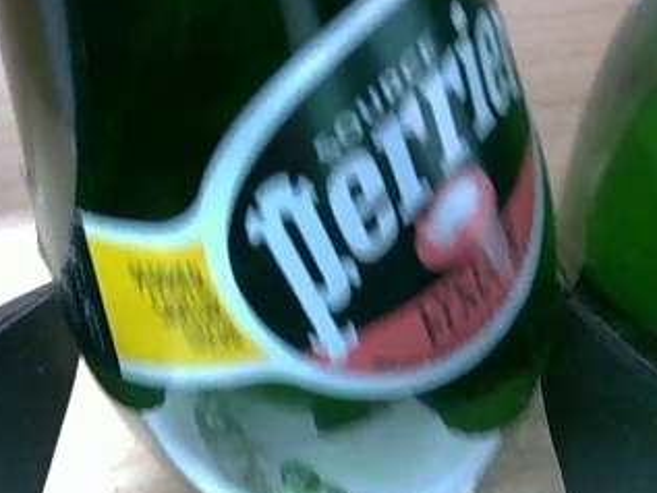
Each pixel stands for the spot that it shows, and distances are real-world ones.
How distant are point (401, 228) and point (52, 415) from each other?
0.251ft

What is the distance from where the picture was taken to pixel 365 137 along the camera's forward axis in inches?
3.50

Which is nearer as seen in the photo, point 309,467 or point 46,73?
point 46,73

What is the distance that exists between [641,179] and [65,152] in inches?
3.10

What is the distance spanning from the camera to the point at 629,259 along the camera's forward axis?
0.126 m

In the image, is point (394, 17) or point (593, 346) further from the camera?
point (593, 346)

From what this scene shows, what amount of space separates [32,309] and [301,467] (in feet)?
0.165

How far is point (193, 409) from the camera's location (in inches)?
4.14

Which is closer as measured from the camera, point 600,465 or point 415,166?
point 415,166

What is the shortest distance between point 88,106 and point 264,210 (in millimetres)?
22

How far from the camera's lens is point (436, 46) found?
0.296 ft

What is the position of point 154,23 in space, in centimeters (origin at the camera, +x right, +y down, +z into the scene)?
(-1.8, -2.3, 8.2)

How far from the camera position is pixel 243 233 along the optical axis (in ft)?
0.296

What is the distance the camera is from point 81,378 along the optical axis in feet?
0.635

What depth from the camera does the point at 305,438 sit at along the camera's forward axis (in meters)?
0.108

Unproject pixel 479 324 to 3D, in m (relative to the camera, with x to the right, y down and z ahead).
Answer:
(0.020, 0.010, 0.107)

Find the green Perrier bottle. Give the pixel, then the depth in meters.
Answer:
(276,23), 0.083 meters

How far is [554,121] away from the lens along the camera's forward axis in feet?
0.701
